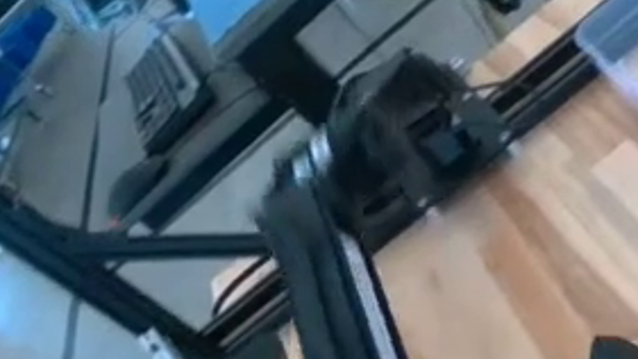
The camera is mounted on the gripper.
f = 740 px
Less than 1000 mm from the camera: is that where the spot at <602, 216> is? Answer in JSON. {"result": true}
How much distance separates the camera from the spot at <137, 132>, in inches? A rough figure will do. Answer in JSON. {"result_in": 52}
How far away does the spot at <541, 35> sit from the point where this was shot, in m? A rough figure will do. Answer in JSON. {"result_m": 0.86}
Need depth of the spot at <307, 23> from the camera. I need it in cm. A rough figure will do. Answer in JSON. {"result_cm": 113}
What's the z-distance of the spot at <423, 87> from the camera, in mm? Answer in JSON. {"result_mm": 714}
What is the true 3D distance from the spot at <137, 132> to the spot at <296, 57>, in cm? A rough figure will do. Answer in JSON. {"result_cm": 35}
